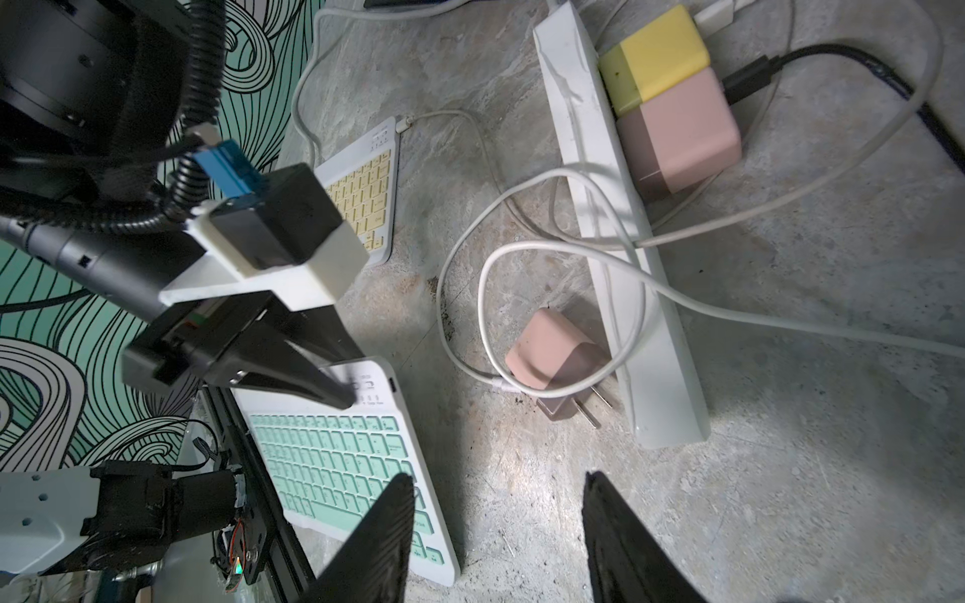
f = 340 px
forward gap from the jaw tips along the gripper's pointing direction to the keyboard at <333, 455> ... 125 mm
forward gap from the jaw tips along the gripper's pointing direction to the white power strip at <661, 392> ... 40 mm
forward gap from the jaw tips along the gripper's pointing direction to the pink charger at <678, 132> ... 111 mm
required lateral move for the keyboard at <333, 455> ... left
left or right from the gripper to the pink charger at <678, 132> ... right
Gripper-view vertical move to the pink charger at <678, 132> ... up
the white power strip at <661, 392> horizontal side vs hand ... right
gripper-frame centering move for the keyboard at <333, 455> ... 127 mm to the left, then 136 mm down
